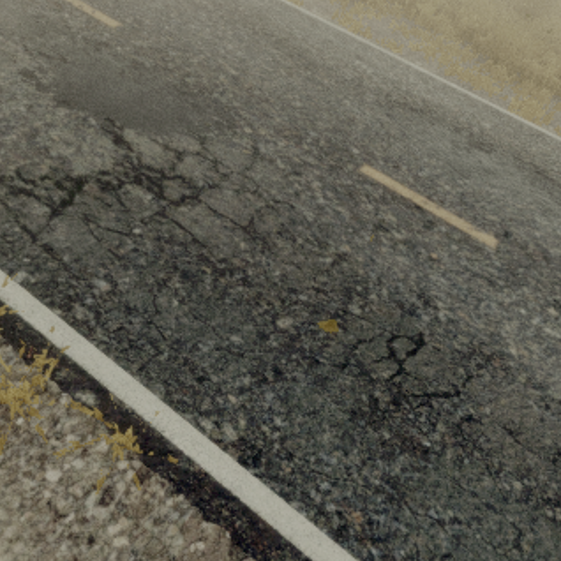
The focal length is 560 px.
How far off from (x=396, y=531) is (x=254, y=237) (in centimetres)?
246

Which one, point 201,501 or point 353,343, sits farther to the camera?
point 353,343

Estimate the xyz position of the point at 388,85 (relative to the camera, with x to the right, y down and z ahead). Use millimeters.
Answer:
(1414, -2639, 7912)

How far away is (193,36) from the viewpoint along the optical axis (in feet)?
23.4

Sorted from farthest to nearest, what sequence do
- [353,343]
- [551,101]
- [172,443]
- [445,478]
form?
[551,101] > [353,343] > [445,478] > [172,443]

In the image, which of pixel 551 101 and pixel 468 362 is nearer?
pixel 468 362

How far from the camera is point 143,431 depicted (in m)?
3.37

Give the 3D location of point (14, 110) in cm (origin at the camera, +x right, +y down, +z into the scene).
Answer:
(-250, -160, 502)

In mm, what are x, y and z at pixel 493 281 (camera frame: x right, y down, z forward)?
(1858, 11, 5341)

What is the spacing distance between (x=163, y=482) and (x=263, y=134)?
12.6 feet

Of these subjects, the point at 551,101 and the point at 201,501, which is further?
the point at 551,101

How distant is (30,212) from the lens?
425cm

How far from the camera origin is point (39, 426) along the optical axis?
3.28 m

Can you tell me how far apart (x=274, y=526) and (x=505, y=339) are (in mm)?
2600

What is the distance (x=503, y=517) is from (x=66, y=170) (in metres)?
4.15

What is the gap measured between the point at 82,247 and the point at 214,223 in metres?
1.15

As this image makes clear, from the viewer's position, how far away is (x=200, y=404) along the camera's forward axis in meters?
3.60

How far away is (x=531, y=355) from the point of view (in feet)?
15.8

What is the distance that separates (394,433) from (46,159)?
11.7 feet

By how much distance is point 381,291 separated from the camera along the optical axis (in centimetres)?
479

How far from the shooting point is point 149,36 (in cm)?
677

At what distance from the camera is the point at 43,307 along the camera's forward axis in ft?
12.2

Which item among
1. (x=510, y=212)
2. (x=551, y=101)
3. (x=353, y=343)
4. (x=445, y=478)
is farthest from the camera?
(x=551, y=101)
